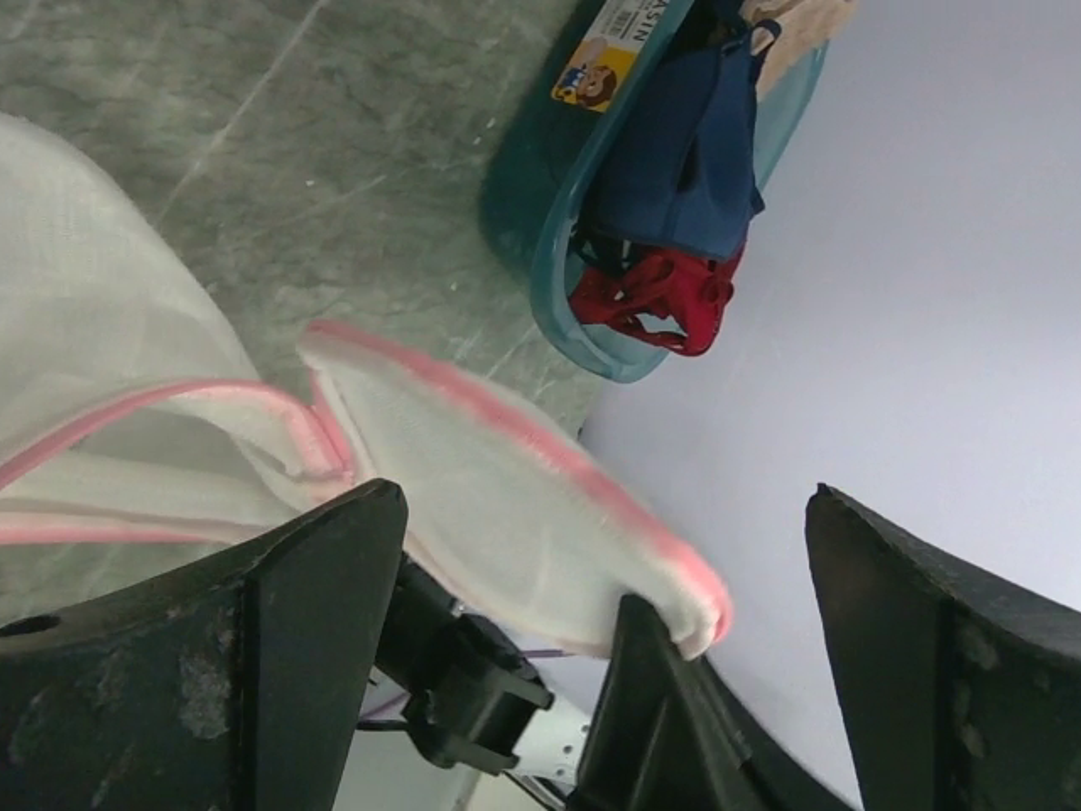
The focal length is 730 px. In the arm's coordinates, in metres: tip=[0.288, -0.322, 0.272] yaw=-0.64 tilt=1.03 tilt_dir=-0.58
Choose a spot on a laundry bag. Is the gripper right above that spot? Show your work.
Laundry bag: pixel (49, 304)
Spot straight below the gripper: (9, 187)
Error right in the image ≈ -0.015 m, ignoring height (the point only appears right of the landing spot because of the viewpoint)
Error up in the image ≈ -0.030 m
Image right, in the arm's axes = (cos(yaw), sin(yaw)) = (cos(-0.64), sin(-0.64)) = (0.802, -0.597)
Image up, in the arm's axes = (-sin(yaw), cos(yaw)) = (0.597, 0.802)
Move = error right · image right + error up · image up = -0.015 · (0.802, -0.597) + (-0.030) · (0.597, 0.802) = (-0.030, -0.015) m
Goal = tip + move = (0.288, -0.322) + (-0.030, -0.015) = (0.258, -0.337) m
Length of the move = √((-0.030)² + (-0.015)²) = 0.034 m
Lined up (within 0.02 m)? 0.034 ≥ 0.02, so no
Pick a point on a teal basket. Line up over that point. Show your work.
Teal basket: pixel (561, 136)
Spot straight below the gripper: (9, 187)
Error right in the image ≈ 0.263 m
Error up in the image ≈ -0.096 m, ignoring height (the point only appears above the landing spot because of the viewpoint)
Image right, in the arm's axes = (cos(yaw), sin(yaw)) = (cos(-0.64), sin(-0.64)) = (0.802, -0.597)
Image up, in the arm's axes = (-sin(yaw), cos(yaw)) = (0.597, 0.802)
Move = error right · image right + error up · image up = 0.263 · (0.802, -0.597) + (-0.096) · (0.597, 0.802) = (0.154, -0.234) m
Goal = tip + move = (0.288, -0.322) + (0.154, -0.234) = (0.442, -0.556) m
Length of the move = √(0.154² + (-0.234)²) = 0.280 m
Lined up before the move (within 0.02 m)? 0.280 ≥ 0.02, so no
